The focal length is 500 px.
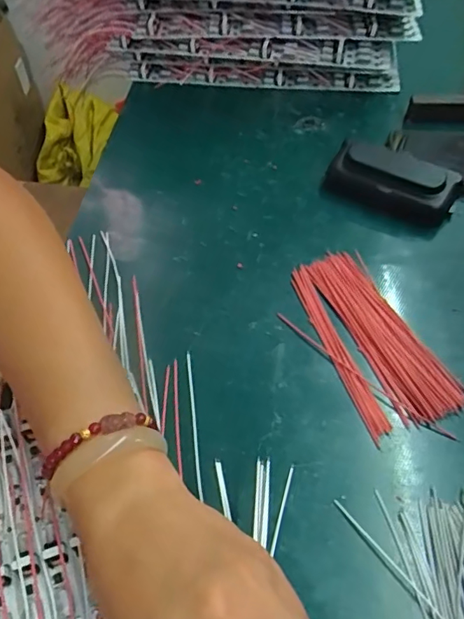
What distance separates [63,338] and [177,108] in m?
0.361

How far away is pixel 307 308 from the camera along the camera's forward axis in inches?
14.55

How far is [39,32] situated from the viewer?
62.6cm

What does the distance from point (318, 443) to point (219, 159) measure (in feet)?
0.960

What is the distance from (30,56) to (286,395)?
1.469 m

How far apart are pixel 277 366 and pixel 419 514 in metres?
0.124

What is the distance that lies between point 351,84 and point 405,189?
193mm

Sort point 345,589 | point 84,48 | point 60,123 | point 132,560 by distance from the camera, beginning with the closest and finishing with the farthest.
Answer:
1. point 132,560
2. point 345,589
3. point 84,48
4. point 60,123

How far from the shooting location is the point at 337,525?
271 millimetres

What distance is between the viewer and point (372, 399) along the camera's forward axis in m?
0.322

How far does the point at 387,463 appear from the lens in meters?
0.295

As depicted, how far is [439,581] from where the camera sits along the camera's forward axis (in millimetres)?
253

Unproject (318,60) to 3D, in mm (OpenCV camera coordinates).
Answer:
(89, -257, 539)

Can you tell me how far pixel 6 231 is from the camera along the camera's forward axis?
291 millimetres

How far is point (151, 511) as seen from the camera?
0.218 metres

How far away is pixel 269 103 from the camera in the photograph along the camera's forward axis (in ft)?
1.800

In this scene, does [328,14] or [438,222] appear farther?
[328,14]

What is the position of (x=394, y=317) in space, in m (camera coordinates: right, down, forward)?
(0.115, 0.007, 0.357)

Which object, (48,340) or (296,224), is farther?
(296,224)

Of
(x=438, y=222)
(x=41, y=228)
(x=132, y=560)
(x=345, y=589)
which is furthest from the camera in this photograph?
(x=438, y=222)

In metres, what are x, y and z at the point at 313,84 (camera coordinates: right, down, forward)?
(0.087, -0.240, 0.556)

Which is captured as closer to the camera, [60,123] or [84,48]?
[84,48]

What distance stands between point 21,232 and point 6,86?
4.221ft
